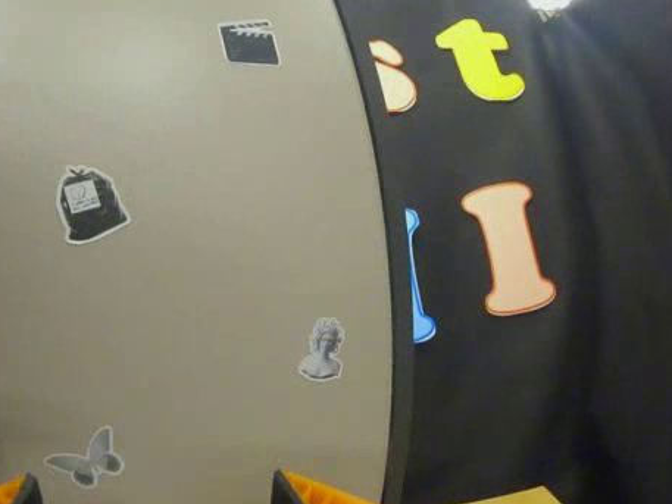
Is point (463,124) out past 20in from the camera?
Yes
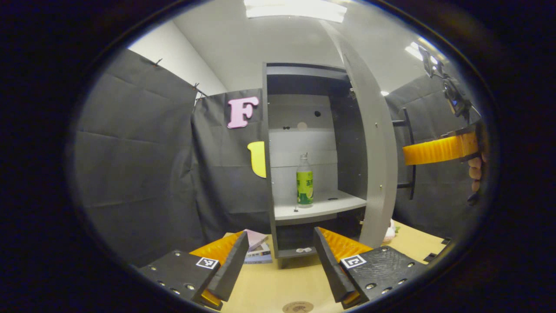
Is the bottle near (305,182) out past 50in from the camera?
No
